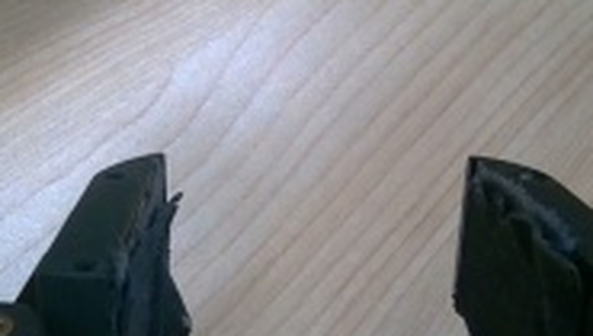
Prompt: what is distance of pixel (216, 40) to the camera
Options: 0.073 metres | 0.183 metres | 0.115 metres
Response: 0.183 metres

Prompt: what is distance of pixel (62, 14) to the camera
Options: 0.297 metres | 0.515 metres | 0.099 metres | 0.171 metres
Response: 0.171 metres

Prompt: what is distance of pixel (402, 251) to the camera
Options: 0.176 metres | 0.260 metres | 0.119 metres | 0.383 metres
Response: 0.176 metres

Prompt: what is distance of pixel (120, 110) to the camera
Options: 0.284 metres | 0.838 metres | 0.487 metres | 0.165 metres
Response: 0.165 metres

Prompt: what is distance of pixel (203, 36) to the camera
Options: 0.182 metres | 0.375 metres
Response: 0.182 metres

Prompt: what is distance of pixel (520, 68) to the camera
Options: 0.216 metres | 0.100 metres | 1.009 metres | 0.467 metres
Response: 0.216 metres

